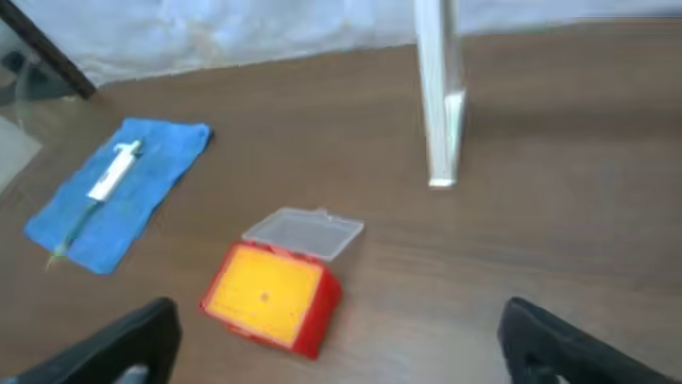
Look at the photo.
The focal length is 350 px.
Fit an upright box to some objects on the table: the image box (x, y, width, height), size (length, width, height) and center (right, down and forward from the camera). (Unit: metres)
red and yellow box: [200, 241, 142, 118], [0.123, 0.089, 0.058], [-0.069, 0.115, 0.373] m

